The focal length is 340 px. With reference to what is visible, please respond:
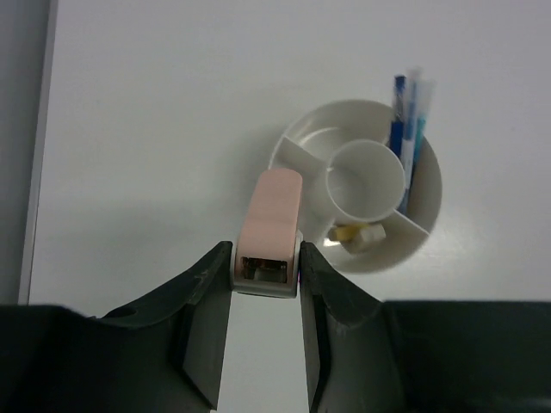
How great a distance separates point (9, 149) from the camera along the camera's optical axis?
16.68 inches

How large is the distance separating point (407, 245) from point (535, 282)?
7.95 inches

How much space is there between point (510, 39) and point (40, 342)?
0.514 meters

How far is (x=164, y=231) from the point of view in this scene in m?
0.357

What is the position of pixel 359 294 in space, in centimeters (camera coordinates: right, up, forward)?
(2.1, -2.1, 8.6)

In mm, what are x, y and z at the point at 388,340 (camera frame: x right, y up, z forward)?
(13, -15, 38)

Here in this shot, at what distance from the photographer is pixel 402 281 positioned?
0.364 metres

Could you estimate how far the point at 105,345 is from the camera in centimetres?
4.8

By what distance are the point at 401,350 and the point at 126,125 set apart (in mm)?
389

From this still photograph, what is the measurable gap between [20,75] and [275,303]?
0.438 metres

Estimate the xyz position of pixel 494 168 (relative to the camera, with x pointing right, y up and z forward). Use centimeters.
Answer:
(24.6, 4.9, 37.8)

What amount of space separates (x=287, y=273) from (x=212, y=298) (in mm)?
36

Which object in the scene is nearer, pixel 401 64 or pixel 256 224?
pixel 256 224

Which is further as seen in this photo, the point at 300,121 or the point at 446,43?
the point at 446,43

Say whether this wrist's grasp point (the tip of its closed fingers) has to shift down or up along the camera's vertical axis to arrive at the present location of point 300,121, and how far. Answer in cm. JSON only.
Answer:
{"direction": "up", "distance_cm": 9.1}

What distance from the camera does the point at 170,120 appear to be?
14.41 inches

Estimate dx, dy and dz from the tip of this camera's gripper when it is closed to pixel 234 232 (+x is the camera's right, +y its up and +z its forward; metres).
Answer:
(-0.040, -0.007, 0.210)

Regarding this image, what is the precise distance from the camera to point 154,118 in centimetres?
36.5

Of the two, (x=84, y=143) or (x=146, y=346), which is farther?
(x=84, y=143)

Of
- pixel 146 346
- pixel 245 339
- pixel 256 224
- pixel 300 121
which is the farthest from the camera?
pixel 245 339

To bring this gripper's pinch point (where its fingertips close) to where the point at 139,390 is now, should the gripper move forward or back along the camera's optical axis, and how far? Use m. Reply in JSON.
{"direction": "back", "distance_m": 0.090}

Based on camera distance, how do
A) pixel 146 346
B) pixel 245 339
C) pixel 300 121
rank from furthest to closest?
pixel 245 339, pixel 300 121, pixel 146 346

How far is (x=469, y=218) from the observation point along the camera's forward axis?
14.66 inches

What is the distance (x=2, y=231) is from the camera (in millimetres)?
416

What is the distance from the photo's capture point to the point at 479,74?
1.268 feet

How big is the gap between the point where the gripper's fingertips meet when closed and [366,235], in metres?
0.158

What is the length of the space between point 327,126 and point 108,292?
0.279m
